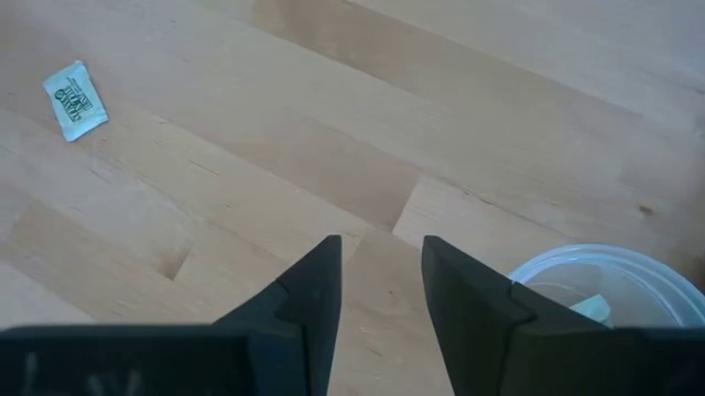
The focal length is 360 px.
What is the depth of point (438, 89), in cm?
24.8
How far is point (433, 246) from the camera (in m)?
0.103
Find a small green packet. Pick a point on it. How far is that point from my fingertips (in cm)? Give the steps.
Where the fingertips would meet: at (387, 258), depth ~ 10.9 cm
Small green packet: at (77, 103), depth ~ 27.2 cm
Forward = object depth - fingertip depth = 27.2 - 10.9 = 16.3 cm
Right of the fingertips ~ -22.2 cm
Down from the fingertips ~ -9.1 cm
Straight-line distance = sqrt(forward**2 + right**2 + down**2) = sqrt(16.3**2 + (-22.2)**2 + (-9.1)**2) = 29.0 cm
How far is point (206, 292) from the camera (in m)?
0.235
